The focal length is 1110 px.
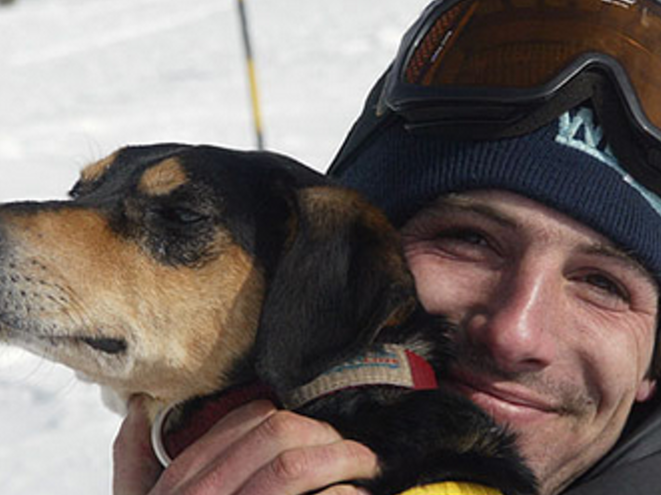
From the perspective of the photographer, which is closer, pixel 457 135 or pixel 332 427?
pixel 332 427

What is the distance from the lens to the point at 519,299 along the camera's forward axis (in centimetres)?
244

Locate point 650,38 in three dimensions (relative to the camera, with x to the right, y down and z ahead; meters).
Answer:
(0.78, -0.51, 2.67)

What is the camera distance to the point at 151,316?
2319 millimetres

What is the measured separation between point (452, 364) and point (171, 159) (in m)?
0.78

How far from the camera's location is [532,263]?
2467 millimetres

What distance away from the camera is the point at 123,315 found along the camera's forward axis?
230cm

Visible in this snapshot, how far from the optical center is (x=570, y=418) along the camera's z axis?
2557mm

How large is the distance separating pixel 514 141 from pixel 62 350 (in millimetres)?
1111

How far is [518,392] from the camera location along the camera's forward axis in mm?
2490

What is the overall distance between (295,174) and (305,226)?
220 mm

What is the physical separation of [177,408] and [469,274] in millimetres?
732

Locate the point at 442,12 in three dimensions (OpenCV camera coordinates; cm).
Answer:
(28, -59, 279)

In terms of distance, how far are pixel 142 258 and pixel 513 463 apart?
897 millimetres

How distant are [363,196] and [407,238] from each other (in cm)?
28

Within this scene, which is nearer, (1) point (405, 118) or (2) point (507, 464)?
(2) point (507, 464)

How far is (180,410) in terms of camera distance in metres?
2.42

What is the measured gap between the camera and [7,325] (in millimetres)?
2283

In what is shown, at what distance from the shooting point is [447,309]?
253 centimetres

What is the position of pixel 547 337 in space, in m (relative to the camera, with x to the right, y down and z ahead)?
(0.48, 0.20, 2.44)
